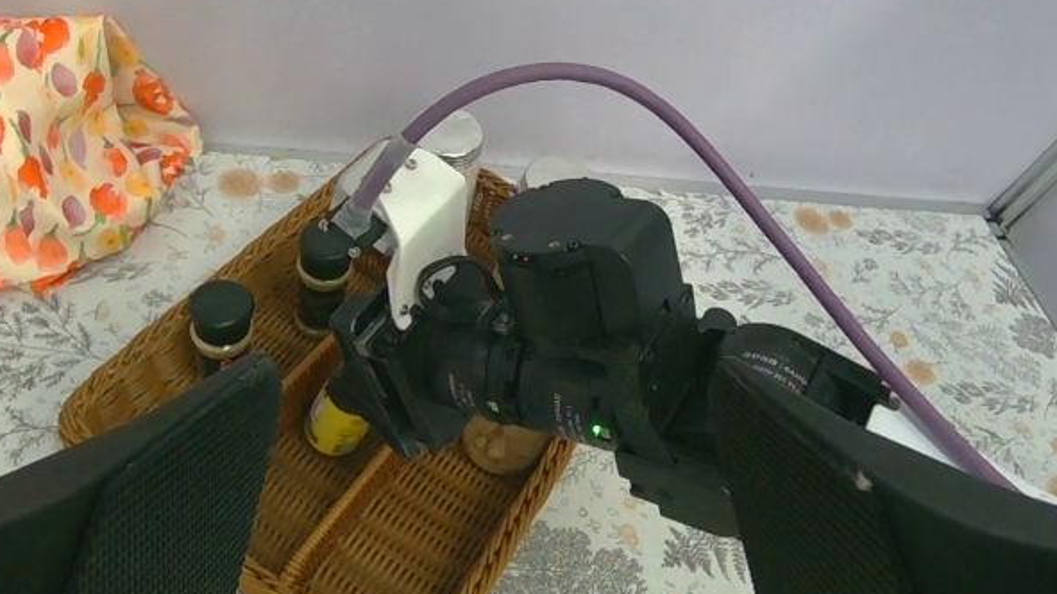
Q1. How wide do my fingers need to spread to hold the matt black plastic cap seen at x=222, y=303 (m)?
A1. About 0.039 meters

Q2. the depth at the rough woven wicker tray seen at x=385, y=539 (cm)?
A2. About 53.4 centimeters

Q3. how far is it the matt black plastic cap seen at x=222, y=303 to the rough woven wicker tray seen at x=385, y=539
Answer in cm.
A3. About 19.7 centimeters

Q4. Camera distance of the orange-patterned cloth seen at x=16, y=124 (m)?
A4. About 0.569 meters

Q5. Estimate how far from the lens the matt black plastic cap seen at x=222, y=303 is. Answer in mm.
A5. About 504 millimeters

